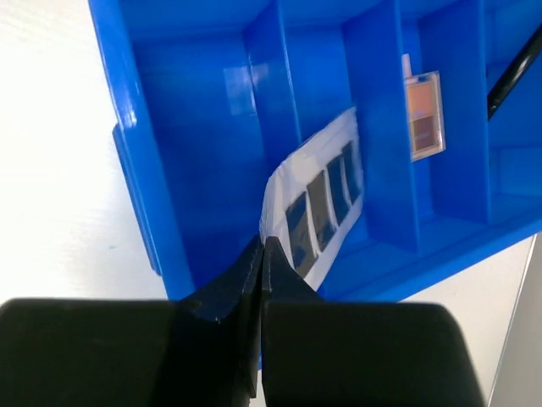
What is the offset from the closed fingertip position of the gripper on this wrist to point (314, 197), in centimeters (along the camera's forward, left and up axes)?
(5.5, -2.8, 2.1)

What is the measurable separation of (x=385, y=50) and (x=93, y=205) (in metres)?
0.216

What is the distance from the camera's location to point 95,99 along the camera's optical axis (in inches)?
7.85

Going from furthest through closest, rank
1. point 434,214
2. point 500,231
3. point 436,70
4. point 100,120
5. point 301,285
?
point 434,214 → point 436,70 → point 500,231 → point 100,120 → point 301,285

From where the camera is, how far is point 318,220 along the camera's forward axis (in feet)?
0.680

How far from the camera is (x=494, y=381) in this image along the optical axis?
445mm

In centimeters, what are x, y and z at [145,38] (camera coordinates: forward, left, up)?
(19.9, 8.1, 9.8)

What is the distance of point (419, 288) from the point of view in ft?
0.714

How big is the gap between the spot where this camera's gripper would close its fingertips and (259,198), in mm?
102

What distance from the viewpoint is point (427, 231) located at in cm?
28.8

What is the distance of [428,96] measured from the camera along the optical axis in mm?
276

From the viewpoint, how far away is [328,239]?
0.715ft

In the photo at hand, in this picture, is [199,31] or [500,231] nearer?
[199,31]

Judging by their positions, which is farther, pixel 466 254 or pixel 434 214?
pixel 434 214

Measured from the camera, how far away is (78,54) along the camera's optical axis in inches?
7.58

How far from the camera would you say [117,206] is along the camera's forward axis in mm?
212

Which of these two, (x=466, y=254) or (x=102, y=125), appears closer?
(x=102, y=125)

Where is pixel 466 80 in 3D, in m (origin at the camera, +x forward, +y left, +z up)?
(0.261, -0.149, 0.096)

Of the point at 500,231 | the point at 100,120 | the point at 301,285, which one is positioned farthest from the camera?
the point at 500,231

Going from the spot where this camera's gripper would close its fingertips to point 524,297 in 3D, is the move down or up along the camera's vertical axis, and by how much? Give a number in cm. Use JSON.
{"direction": "down", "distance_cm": 10.8}

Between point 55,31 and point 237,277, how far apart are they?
0.189m

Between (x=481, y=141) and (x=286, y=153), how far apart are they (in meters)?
0.167

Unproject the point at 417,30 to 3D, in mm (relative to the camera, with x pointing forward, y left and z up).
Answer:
(285, -120, 147)

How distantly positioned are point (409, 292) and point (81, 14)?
0.261 meters

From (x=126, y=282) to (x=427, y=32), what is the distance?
1.006ft

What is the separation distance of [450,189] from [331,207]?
143 mm

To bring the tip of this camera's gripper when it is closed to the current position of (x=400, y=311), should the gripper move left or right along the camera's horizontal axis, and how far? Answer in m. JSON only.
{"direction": "right", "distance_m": 0.018}
